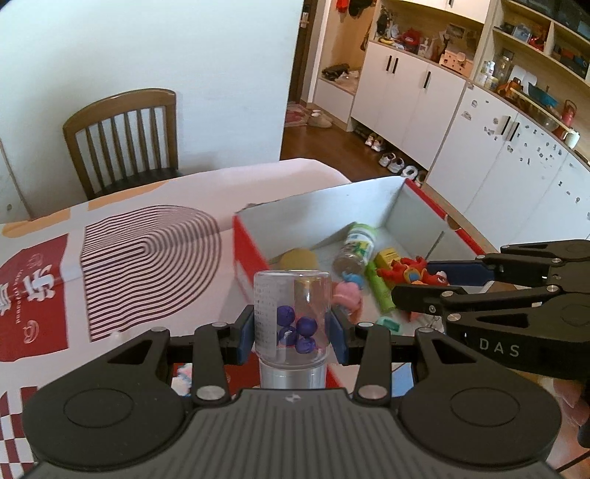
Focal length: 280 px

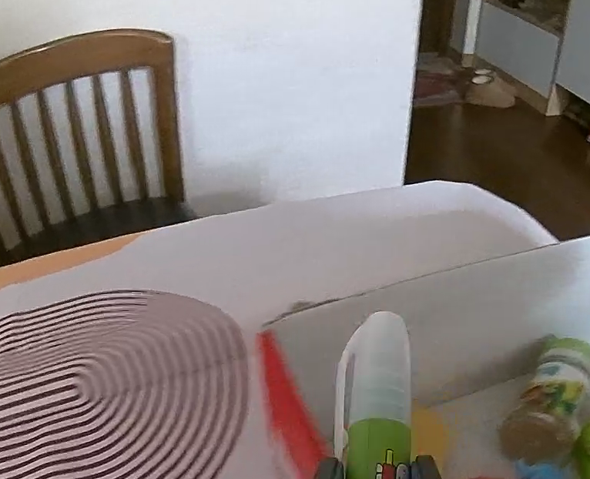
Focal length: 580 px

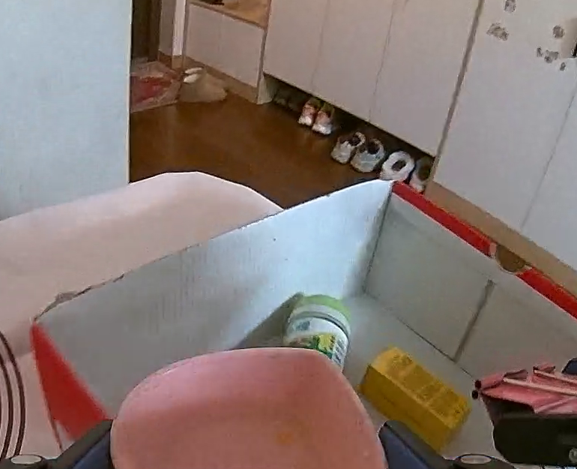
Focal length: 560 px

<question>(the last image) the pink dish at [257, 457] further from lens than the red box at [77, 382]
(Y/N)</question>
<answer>N.</answer>
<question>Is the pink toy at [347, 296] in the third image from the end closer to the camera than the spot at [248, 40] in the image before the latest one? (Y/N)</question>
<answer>Y.</answer>
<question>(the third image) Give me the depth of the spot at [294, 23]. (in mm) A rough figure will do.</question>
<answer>About 2414 millimeters.</answer>
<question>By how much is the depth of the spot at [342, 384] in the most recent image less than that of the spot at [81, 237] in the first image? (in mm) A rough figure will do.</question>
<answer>212 millimeters.</answer>
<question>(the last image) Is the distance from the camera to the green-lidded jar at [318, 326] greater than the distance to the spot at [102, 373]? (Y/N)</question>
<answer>Y.</answer>
